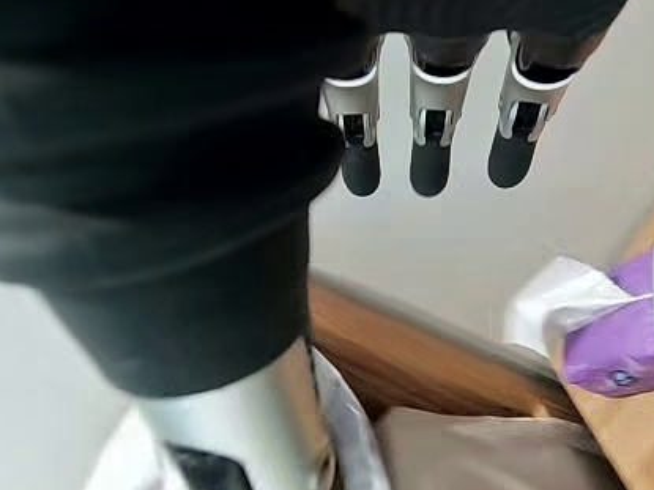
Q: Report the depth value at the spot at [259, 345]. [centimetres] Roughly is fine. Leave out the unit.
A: 8
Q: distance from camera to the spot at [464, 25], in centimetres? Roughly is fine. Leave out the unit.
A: 7
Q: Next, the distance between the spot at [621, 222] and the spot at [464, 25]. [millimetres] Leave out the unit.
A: 621
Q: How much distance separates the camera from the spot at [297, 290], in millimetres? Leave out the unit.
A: 83
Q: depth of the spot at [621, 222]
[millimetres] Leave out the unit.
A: 576
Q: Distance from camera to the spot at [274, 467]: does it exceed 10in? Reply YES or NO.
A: NO
